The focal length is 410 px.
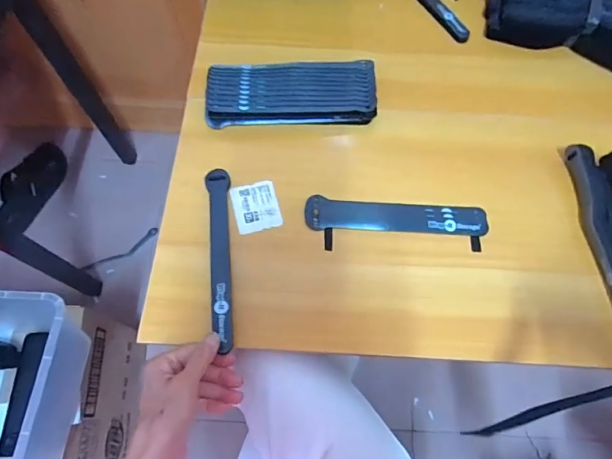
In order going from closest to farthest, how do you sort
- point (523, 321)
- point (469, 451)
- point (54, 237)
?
point (523, 321) < point (469, 451) < point (54, 237)

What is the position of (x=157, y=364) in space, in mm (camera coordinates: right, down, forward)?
(-129, 117, 353)

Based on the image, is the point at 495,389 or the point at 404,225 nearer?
the point at 404,225

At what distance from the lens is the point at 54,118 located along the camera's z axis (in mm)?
1028

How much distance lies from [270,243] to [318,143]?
0.142 meters

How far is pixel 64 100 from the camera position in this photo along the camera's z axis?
1.027 meters

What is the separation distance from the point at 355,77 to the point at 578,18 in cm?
30.0

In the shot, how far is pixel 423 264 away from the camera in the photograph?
0.434 metres

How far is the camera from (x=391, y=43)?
602 millimetres

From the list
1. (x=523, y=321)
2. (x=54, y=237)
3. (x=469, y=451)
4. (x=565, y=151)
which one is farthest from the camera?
(x=54, y=237)

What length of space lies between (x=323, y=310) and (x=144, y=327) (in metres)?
0.182

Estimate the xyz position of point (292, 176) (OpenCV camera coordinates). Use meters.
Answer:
(-0.016, -0.062, 0.475)

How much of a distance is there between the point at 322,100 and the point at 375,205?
0.143 meters

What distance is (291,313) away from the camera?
424mm

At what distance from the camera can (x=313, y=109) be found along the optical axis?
48.8cm

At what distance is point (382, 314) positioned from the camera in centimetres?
43.1

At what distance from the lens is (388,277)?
43.6 cm

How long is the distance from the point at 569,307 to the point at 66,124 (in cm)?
115.2

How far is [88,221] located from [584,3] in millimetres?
1073

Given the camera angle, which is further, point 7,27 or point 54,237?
point 54,237

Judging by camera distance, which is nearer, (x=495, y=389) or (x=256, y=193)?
(x=256, y=193)

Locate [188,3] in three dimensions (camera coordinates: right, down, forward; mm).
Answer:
(-220, -422, 759)

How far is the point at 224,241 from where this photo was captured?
432 millimetres
